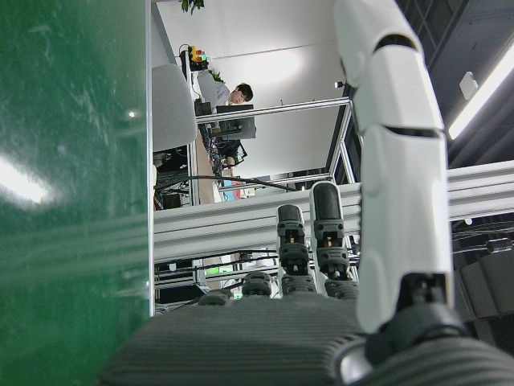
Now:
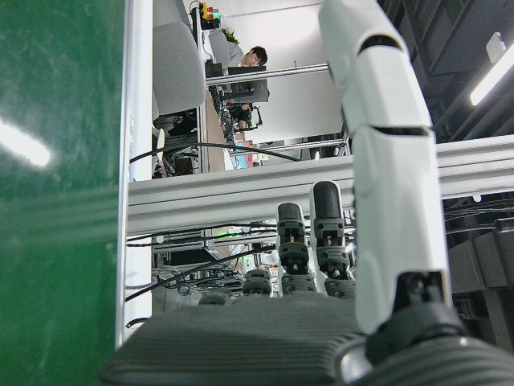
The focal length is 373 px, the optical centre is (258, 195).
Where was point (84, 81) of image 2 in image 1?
[119, 117]
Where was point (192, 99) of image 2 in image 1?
[183, 136]
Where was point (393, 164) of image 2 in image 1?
moved
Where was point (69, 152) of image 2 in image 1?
[110, 180]
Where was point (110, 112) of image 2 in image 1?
[137, 145]
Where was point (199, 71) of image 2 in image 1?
[191, 109]
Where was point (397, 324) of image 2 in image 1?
on the gripper
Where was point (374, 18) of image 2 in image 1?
moved
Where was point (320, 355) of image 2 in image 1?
on the gripper
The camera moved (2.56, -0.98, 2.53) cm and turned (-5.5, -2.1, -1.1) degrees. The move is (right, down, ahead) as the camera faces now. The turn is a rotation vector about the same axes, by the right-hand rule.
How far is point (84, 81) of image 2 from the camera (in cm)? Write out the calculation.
In image 1: (119, 117)
Lens distortion: small
Corrected for the turn = (119, 117) rotated by (5.5, 2.1, 1.1) degrees = (133, 77)
Shift in x = 133 - 84 = 49 px
Pixels from centre = 133 - 258 = -125 px
Depth = (focal length · move right - pixels from centre · move ahead) / shift = (373 · 2.56 - (-125) · 2.53) / 49 = (954.88 - (-316.25)) / 49 = 1271.13 / 49 = 25.9 cm
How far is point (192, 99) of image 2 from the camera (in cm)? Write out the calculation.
In image 1: (183, 136)
Lens distortion: small
Corrected for the turn = (183, 136) rotated by (5.5, 2.1, 1.1) degrees = (197, 98)
Shift in x = 197 - 192 = 5 px, too small to triangulate
Depth ≈ 190.5 cm
